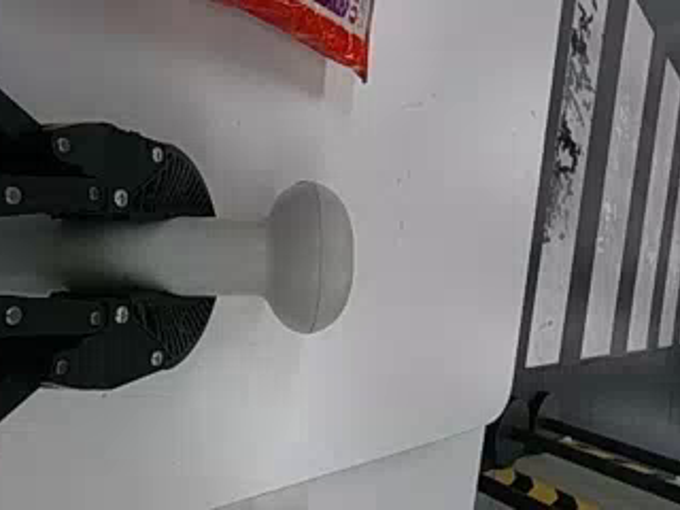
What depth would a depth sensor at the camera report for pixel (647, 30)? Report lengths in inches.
About 116.8 inches.
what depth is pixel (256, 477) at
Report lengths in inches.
About 11.1 inches.
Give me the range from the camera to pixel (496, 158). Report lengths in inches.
About 16.7 inches.
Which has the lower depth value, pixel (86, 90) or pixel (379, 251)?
Pixel (86, 90).
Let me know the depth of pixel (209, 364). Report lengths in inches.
About 9.9 inches.
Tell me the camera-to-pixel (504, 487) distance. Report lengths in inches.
About 51.3 inches.
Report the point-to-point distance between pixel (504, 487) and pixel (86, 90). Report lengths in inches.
About 57.1 inches.
